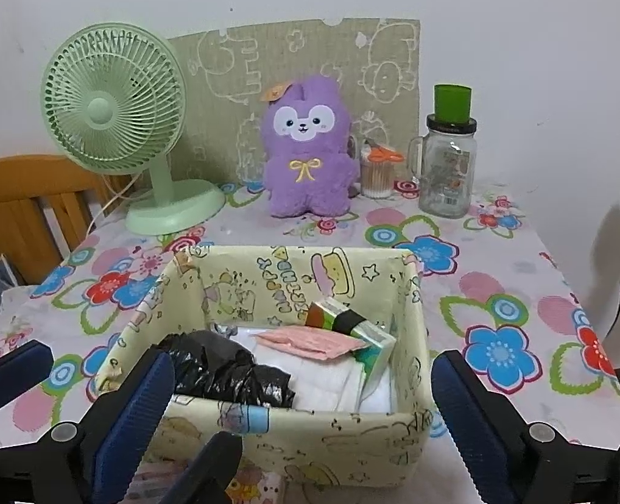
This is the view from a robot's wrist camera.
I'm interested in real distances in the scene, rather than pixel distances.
Between the spot at pixel column 97, row 13 and the spot at pixel column 332, row 78, the distance is 46.1 centimeters.
Between the spot at pixel column 17, row 93 and the spot at pixel column 272, row 94, the distance is 59.7 centimeters.
Between the spot at pixel column 608, row 187 and the spot at pixel column 40, row 320, the distance is 100.3 centimeters.
